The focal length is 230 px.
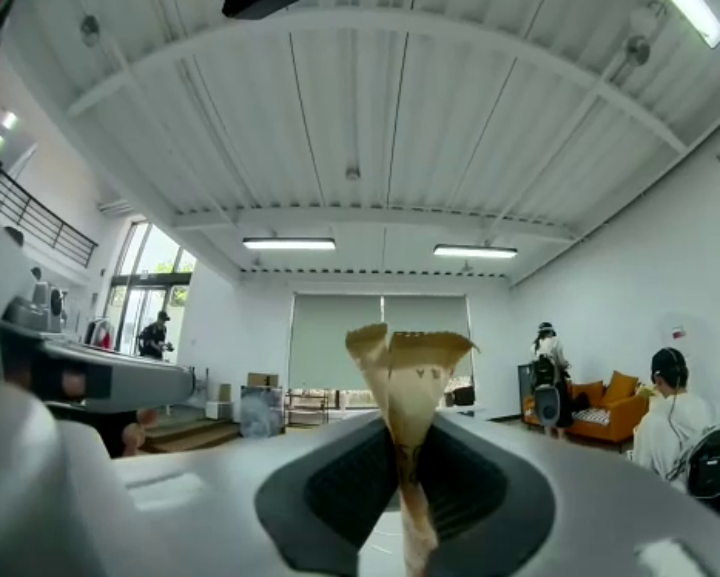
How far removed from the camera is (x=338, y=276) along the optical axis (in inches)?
174.86

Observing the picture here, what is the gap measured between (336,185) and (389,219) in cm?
67.2

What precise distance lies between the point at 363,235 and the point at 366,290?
1.516m

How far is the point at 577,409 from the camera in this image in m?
1.828

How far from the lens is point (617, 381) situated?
154.9 cm

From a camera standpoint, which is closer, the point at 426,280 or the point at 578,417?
the point at 578,417

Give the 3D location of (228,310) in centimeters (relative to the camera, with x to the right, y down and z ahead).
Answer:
(-257.5, 41.3, 443.4)

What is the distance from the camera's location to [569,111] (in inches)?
43.29

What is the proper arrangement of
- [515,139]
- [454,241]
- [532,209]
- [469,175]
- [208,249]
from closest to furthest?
[515,139] < [469,175] < [532,209] < [454,241] < [208,249]

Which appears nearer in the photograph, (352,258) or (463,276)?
(352,258)

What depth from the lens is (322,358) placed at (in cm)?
420.2

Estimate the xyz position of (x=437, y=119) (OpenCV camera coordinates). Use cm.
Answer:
(53.6, -132.6, 151.8)

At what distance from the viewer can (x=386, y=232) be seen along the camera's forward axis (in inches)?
121.07

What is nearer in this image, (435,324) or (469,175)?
(469,175)

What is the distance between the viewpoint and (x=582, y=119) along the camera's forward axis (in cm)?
110.3

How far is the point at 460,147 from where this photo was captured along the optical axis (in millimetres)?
1712

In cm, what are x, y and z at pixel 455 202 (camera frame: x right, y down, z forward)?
(104.2, -98.4, 238.2)

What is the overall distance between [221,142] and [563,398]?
433.7cm

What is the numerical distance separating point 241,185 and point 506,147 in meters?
2.640

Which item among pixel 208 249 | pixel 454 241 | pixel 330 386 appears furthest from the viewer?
pixel 330 386

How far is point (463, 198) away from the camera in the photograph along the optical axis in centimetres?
230.3

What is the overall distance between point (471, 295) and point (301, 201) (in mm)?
3482

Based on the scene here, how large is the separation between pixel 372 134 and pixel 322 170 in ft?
2.024
